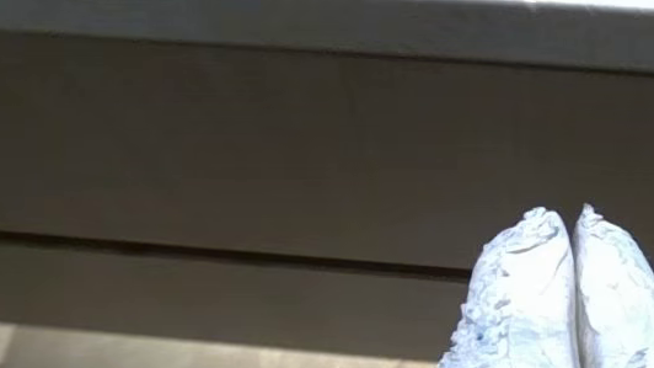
<question>How far off is the drawer located at (x=202, y=302) from whoever took this picture?
[A] 68.4 inches
[B] 14.8 inches
[C] 31.8 inches
[D] 147.2 inches</question>
<answer>[C] 31.8 inches</answer>
<question>Out of point (x=390, y=19) and point (x=209, y=356), which one is the farther away?
[A] point (x=390, y=19)
[B] point (x=209, y=356)</question>
<answer>[B] point (x=209, y=356)</answer>
<question>Is point (x=280, y=191) less than 9 inches out from the lens?
[A] No
[B] Yes</question>
<answer>[A] No</answer>
<question>Between point (x=208, y=294) and point (x=610, y=51), which is further from where the shot was taken?
[A] point (x=610, y=51)
[B] point (x=208, y=294)</question>
<answer>[B] point (x=208, y=294)</answer>
<question>Looking at this photo, what's the depth of point (x=327, y=350)?
[A] 54.4 inches
[B] 14.7 inches
[C] 22.7 inches
[D] 35.2 inches</question>
<answer>[D] 35.2 inches</answer>
<question>how far between the drawer located at (x=202, y=302) and point (x=390, y=19)
[A] 4.7 inches
[B] 2.3 inches
[C] 9.6 inches
[D] 19.8 inches</question>
<answer>[D] 19.8 inches</answer>
<question>Could you estimate how far point (x=311, y=286) is from the camera?
[A] 15.4 inches
[B] 27.9 inches
[C] 8.5 inches
[D] 50.7 inches</question>
<answer>[B] 27.9 inches</answer>
